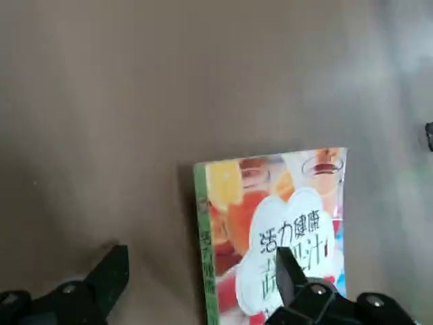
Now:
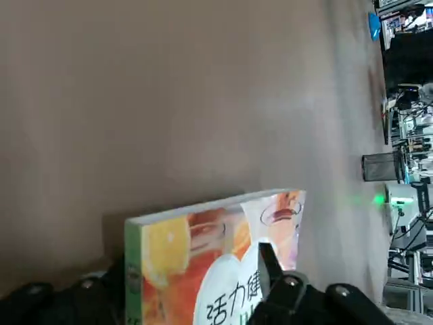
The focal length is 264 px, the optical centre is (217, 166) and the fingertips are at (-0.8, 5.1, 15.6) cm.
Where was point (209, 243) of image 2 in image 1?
[257, 184]
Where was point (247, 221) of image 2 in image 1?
[289, 171]
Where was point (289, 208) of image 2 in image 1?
[330, 163]
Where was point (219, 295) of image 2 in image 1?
[269, 228]
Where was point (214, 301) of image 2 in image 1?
[265, 232]
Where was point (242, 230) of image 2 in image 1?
[285, 178]
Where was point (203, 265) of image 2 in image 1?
[254, 201]
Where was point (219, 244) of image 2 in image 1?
[266, 187]
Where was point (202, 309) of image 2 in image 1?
[256, 235]
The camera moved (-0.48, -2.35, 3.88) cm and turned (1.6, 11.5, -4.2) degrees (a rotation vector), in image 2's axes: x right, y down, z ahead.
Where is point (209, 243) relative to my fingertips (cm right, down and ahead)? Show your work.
Match in image 1: (257, 184)
Lens distortion: small
With the camera's turn undone = (257, 184) rotated by (-1.6, -11.5, 4.2) degrees = (202, 192)
Shift in y = 192 − 243 = -51 px
Pixels from centre = 192 − 166 = 26 px
Depth = (focal length × move down − pixels from centre × move ahead) ÷ shift = (264 × (-2.35) − 26 × 3.88) ÷ (-51) = (-620.4 − 100.88) ÷ (-51) = -721.28 ÷ (-51) = 14.1 cm
Right of the camera = (x − centre x) × depth ÷ focal length = (209 − 217) × 14.1 ÷ 264 = -0.4 cm
Down from the camera = (y − centre y) × depth ÷ focal length = (243 − 166) × 14.1 ÷ 264 = 4.1 cm
Offset = (right, down, depth) − fingertips = (-0.4, 4.1, 14.1) − (-0.8, 5.1, 15.6) = (0.4, -1.0, -1.5) cm
Is that point where the fingertips would close? maybe
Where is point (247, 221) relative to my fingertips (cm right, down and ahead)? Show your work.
Match in image 1: (289, 171)
Lens distortion: small
With the camera's turn undone = (289, 171) rotated by (-1.6, -11.5, 4.2) degrees = (234, 181)
Shift in y = 181 − 221 = -40 px
Pixels from centre = 181 − 166 = 15 px
Depth = (focal length × move down − pixels from centre × move ahead) ÷ shift = (264 × (-2.35) − 15 × 3.88) ÷ (-40) = (-620.4 − 58.2) ÷ (-40) = -678.6 ÷ (-40) = 17.0 cm
Right of the camera = (x − centre x) × depth ÷ focal length = (247 − 217) × 17.0 ÷ 264 = 1.9 cm
Down from the camera = (y − centre y) × depth ÷ focal length = (221 − 166) × 17.0 ÷ 264 = 3.5 cm
Offset = (right, down, depth) − fingertips = (1.9, 3.5, 17.0) − (-0.8, 5.1, 15.6) = (2.7, -1.6, 1.4) cm
Is that point where the fingertips would close? no
